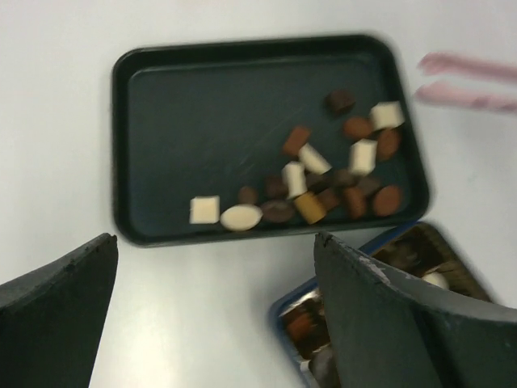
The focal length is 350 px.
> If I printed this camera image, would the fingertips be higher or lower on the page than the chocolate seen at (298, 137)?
lower
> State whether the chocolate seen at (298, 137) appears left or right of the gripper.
right
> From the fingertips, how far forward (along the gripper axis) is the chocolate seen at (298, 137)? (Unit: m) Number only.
0.220
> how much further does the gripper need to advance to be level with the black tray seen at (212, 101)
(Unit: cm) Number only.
27.7
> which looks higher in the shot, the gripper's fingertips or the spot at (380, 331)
the gripper's fingertips
